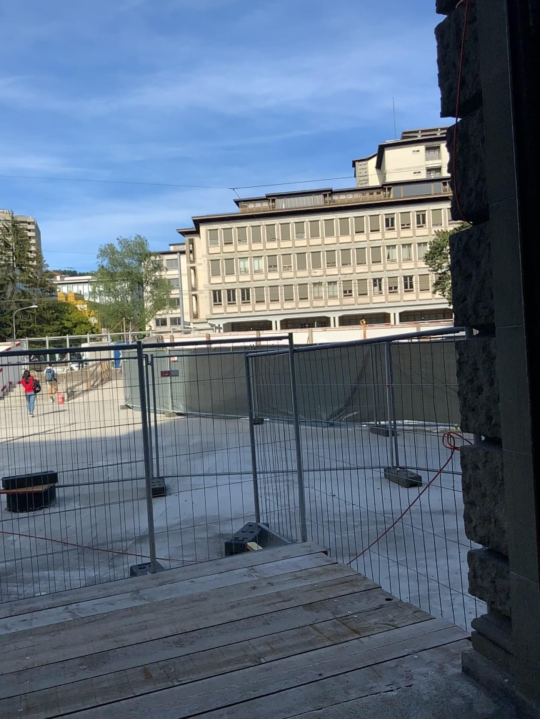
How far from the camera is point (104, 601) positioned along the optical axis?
4008 millimetres

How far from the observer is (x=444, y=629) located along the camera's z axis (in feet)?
10.8

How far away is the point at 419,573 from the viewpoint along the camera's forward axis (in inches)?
189

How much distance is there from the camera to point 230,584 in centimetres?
417

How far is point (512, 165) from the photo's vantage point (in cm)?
218

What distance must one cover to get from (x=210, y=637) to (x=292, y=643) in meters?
0.47

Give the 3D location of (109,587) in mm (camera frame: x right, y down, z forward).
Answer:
(-1136, 1682, 4281)

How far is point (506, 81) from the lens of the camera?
2.09m

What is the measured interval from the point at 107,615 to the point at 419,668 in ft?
6.41

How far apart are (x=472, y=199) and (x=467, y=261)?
0.89ft

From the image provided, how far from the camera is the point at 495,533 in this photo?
2.64 meters

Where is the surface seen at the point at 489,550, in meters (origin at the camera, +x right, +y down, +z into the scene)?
(0.99, 0.89, 2.69)

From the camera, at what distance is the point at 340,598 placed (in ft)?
12.7

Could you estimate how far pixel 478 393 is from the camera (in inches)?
105

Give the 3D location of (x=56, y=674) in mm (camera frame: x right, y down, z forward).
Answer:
(-1100, 1672, 3105)
